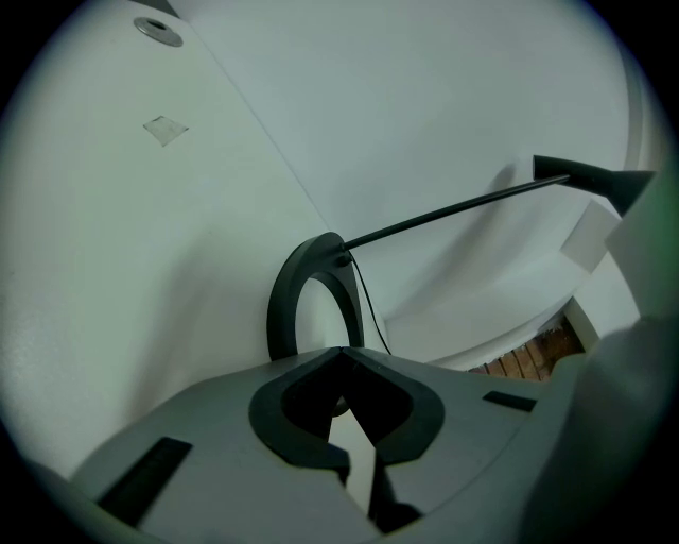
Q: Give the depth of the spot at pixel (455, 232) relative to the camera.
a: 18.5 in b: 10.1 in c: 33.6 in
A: b: 10.1 in
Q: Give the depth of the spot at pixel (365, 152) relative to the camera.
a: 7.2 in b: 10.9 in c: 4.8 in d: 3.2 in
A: a: 7.2 in
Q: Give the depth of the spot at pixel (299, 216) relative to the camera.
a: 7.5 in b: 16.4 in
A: a: 7.5 in
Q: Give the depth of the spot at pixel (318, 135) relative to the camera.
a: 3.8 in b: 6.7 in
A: b: 6.7 in
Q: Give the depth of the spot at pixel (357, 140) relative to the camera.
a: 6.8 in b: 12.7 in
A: a: 6.8 in
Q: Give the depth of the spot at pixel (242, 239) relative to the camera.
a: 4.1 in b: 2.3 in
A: a: 4.1 in
